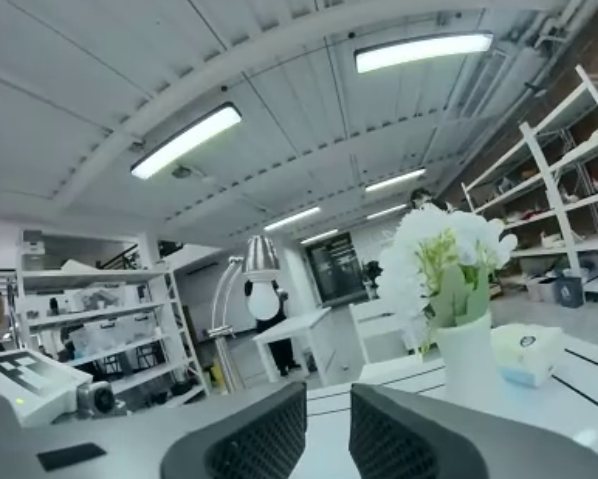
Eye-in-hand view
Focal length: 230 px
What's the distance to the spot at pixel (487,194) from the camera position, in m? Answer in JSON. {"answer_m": 3.41}
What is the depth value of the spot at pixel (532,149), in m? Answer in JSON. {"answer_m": 1.69}
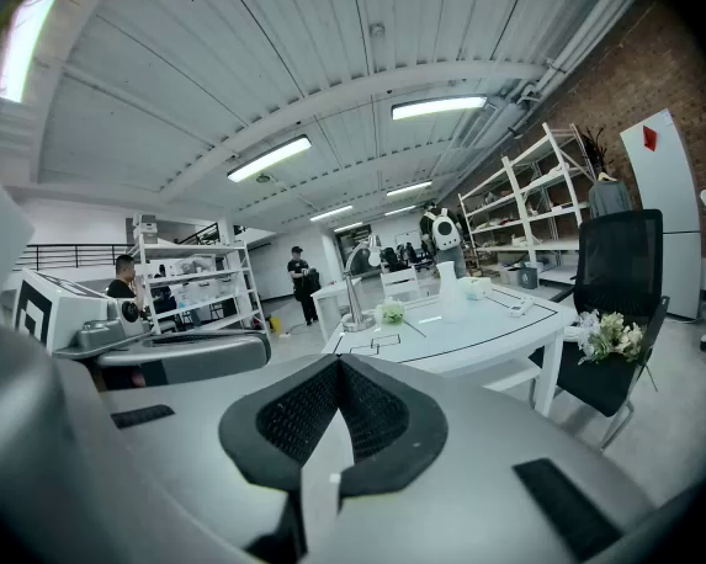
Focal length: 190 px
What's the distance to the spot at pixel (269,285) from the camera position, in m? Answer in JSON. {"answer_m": 5.31}
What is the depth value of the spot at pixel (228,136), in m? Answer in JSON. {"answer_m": 1.53}
